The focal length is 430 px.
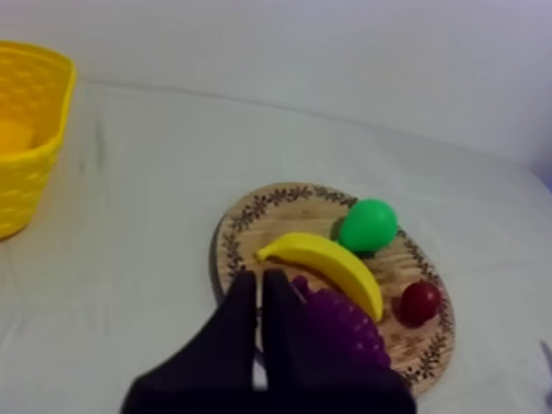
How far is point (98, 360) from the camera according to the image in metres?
0.329

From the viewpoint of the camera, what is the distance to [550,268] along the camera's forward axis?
74.1 cm

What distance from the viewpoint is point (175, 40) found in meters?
0.639

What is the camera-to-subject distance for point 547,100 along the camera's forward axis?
1.009m

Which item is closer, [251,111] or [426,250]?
[426,250]

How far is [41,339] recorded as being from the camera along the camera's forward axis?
0.320 metres

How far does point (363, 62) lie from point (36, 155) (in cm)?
63.4

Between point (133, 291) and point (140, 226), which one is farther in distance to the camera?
point (140, 226)

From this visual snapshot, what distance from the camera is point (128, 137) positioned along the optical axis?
0.577 metres

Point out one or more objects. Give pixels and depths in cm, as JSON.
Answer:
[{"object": "pear", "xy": [369, 224], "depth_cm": 53.7}]

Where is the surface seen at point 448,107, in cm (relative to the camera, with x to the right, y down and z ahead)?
(40.9, -23.4, 92.7)

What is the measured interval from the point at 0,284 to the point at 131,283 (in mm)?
134

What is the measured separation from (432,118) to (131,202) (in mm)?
731

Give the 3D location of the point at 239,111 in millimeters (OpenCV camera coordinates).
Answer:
(-64, -169, 743)

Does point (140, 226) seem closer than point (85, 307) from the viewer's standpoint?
No

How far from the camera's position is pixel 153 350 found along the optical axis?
1.173 feet

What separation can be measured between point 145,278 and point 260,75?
18.03 inches

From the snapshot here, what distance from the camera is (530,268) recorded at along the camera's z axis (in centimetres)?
70.9
